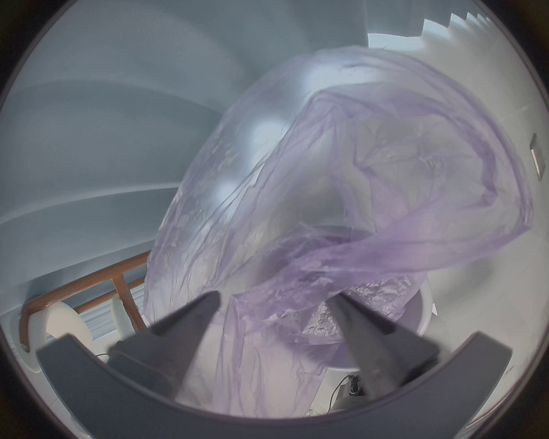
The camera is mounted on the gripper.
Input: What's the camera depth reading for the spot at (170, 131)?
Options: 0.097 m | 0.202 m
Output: 0.202 m
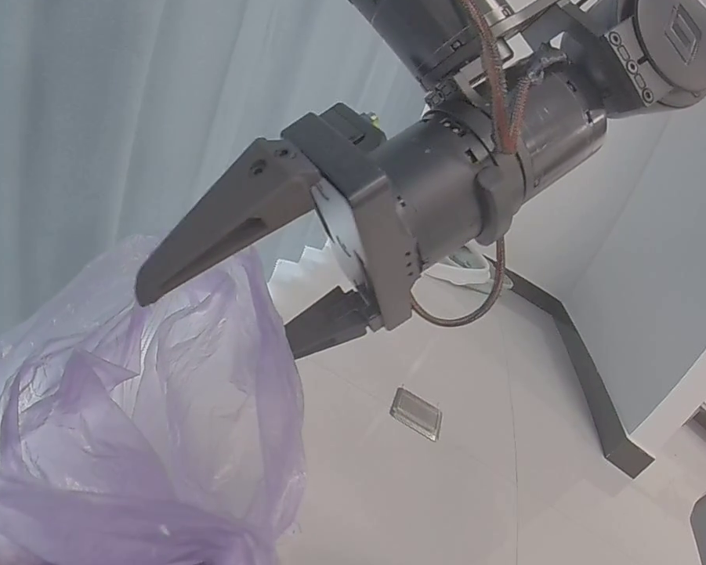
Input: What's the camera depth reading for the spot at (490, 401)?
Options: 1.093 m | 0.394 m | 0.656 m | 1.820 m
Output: 1.093 m
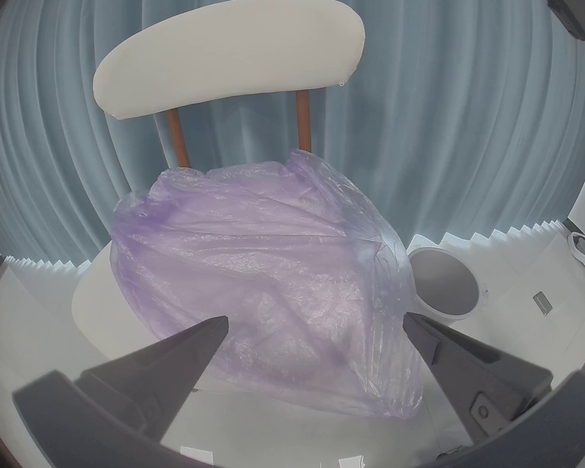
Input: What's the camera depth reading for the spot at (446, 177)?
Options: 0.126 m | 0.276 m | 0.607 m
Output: 0.607 m
